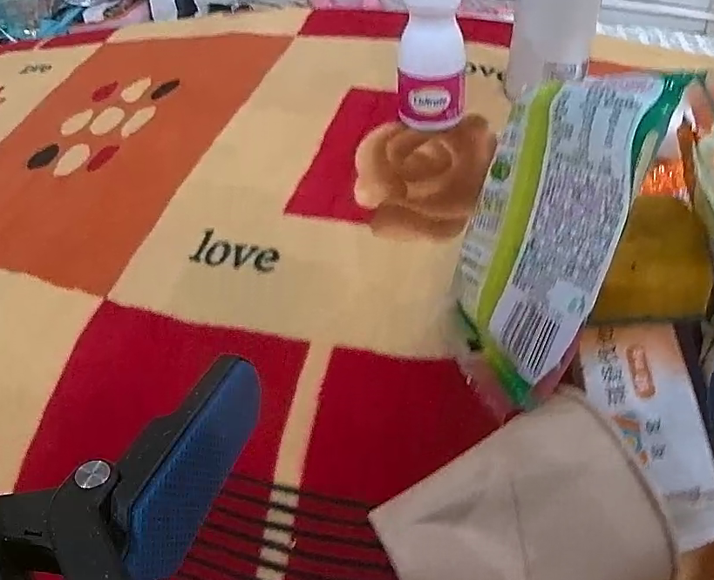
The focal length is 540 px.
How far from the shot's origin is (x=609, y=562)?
141mm

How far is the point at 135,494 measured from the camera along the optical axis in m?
0.073

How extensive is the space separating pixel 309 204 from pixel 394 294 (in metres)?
0.092

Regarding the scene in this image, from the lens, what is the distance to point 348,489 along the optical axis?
0.724 feet

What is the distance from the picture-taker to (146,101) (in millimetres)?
452

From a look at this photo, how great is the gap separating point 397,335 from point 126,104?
0.354 metres

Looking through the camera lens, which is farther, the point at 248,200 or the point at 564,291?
the point at 248,200

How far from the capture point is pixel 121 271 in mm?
316

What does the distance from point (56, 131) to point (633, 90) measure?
481mm

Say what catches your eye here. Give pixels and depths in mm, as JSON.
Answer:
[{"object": "small bottle", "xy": [431, 51], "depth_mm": 342}, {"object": "table", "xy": [57, 276], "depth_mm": 317}, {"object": "paper cup", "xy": [536, 529], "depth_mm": 150}]

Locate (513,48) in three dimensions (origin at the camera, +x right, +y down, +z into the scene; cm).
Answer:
(11.4, -18.5, 36.9)

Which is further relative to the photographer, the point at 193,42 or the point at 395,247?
the point at 193,42

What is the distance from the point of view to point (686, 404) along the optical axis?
19.2cm

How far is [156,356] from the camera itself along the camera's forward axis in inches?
10.82

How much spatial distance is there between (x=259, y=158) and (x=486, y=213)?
210 millimetres

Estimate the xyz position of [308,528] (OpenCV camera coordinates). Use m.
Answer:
(-0.025, 0.100, 0.211)

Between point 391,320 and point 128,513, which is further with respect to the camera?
point 391,320

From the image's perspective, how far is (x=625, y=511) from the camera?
0.483ft
